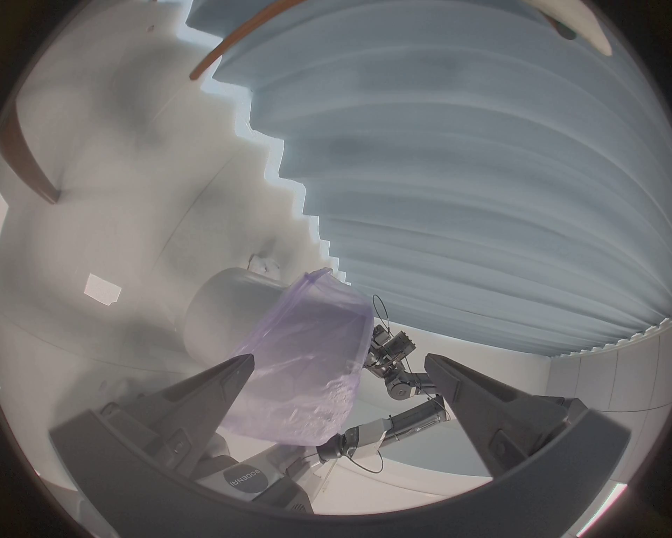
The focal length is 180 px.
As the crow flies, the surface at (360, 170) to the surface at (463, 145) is twenty-eight centimetres.
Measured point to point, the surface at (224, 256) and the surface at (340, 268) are eighty centimetres apart.
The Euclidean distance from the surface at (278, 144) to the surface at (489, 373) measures three hundred six centimetres.
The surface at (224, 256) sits fifty-five centimetres from the camera.
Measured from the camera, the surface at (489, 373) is one hundred seventy-one centimetres away.
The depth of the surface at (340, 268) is one hundred twenty-three centimetres.
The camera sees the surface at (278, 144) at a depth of fifty-five centimetres.
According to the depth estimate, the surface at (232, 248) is fifty-seven centimetres from the camera.
